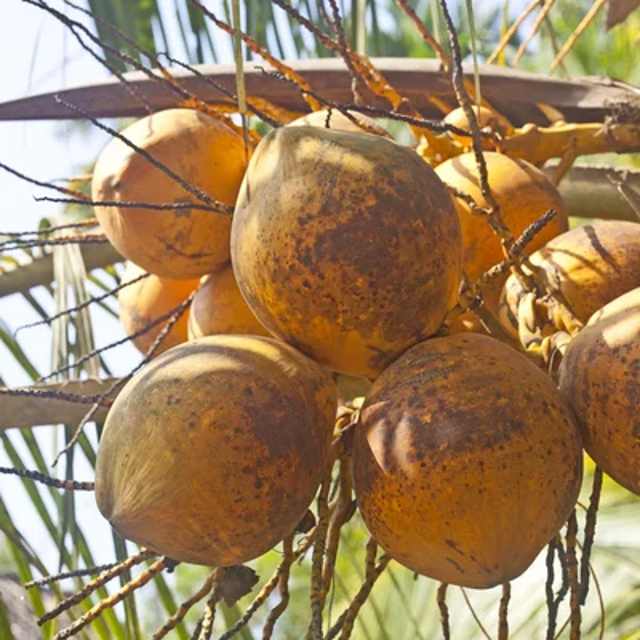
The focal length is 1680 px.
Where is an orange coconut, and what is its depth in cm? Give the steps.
Pixel: (152, 186)
Edge pixels: (157, 274), (183, 109)
Apparent span = sqrt((183 - 157)**2 + (274 - 109)**2) = 167 px
Physical span ~ 16.6 cm
Depth = focal length * physical span / apparent span = 1680 * 16.6 / 167 = 167.0 cm
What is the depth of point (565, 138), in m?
1.955
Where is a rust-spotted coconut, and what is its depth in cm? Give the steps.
Pixel: (466, 460)
Edge pixels: (456, 338), (476, 588)
Apparent span = sqrt((476 - 456)**2 + (588 - 338)**2) = 251 px
Physical span ~ 20.8 cm
Depth = focal length * physical span / apparent span = 1680 * 20.8 / 251 = 139.2 cm
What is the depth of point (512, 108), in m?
2.039
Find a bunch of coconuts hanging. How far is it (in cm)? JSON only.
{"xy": [434, 391], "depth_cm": 139.9}
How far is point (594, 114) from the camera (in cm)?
200.3
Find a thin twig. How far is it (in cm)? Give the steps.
Pixel: (133, 205)
Edge pixels: (34, 199), (231, 208)
Apparent span = sqrt((231 - 34)**2 + (208 - 199)**2) = 197 px
Physical span ~ 18.3 cm
Depth = focal length * physical span / apparent span = 1680 * 18.3 / 197 = 156.1 cm
